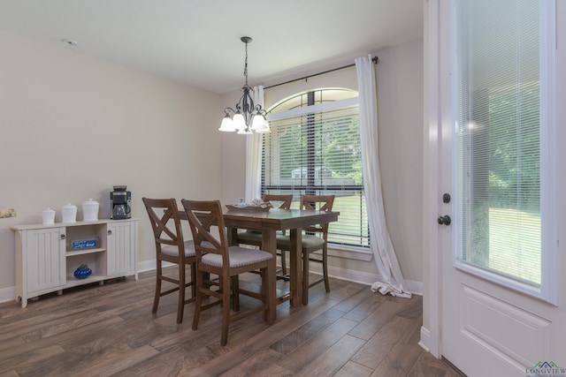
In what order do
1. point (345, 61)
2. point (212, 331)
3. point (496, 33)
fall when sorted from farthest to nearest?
point (345, 61)
point (212, 331)
point (496, 33)

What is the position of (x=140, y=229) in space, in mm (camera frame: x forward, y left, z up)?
(4094, 1923, -560)

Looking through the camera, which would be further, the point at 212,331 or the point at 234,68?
the point at 234,68

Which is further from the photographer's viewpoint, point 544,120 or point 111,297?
point 111,297

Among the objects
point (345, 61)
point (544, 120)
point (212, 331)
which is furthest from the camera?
point (345, 61)

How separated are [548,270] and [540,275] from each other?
0.19 feet

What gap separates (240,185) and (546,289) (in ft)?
13.2

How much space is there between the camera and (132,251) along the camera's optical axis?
12.0 ft

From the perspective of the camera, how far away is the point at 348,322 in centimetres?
248

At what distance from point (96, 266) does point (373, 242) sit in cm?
325

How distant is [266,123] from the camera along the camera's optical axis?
2.99 meters

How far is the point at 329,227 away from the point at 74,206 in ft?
9.81

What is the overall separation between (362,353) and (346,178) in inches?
86.1

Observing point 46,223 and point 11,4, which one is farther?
point 46,223

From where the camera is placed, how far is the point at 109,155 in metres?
3.78

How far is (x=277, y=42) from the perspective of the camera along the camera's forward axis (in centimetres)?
330

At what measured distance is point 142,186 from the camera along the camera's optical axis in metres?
4.10

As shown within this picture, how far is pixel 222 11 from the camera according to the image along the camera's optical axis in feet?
8.88

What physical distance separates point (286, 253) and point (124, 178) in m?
2.40

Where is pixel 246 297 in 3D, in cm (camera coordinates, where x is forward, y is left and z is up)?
(306, 37, -110)

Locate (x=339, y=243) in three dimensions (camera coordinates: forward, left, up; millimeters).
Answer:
(3875, -716, -699)

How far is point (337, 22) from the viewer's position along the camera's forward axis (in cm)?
290

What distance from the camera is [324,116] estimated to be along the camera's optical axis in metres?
3.98
